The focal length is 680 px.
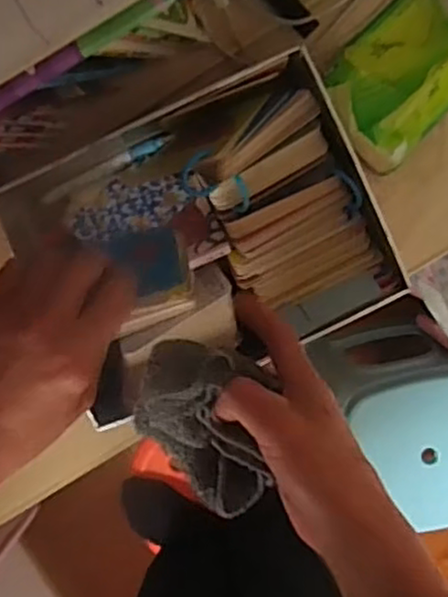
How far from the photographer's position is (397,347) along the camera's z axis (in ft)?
4.51

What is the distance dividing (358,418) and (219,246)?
0.81 m

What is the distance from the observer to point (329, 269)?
1.594 ft

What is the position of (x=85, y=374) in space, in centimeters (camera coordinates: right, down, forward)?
(-7.3, 3.9, 35.6)

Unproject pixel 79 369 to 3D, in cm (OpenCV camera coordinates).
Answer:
(-7.5, 3.6, 35.1)

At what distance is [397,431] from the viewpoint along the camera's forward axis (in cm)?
121.9

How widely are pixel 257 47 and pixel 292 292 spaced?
194 millimetres

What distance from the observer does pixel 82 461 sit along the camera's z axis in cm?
59.3

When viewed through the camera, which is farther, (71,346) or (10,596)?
(10,596)

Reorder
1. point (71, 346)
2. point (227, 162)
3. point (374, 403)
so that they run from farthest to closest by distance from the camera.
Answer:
point (374, 403) > point (227, 162) > point (71, 346)

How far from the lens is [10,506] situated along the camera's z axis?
59.1 cm

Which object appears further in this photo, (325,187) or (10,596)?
(10,596)

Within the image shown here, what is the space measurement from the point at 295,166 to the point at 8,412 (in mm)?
250

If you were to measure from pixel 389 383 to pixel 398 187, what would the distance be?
74.2cm

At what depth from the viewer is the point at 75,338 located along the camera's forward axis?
0.35 metres

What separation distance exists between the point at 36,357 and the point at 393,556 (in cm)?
20.2

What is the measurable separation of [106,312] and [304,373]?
119 millimetres

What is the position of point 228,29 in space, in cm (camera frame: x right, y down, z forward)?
(0.3, -20.8, 50.7)

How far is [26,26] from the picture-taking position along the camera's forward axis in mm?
238

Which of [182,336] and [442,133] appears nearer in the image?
[182,336]

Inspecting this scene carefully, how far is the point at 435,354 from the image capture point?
1259 millimetres

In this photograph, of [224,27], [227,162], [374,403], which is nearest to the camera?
[227,162]

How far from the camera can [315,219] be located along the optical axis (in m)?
0.48
